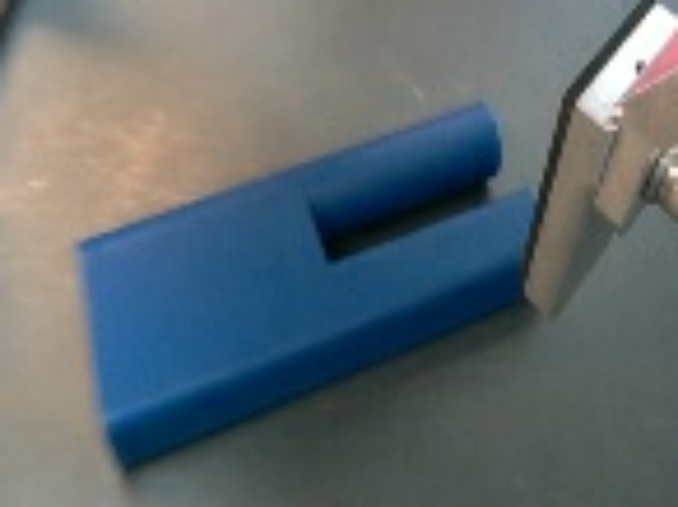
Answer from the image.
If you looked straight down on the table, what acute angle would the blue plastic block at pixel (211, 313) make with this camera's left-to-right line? ~20°.
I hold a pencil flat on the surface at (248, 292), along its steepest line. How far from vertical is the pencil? ~90°.
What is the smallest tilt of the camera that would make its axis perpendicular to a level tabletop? ~35°.
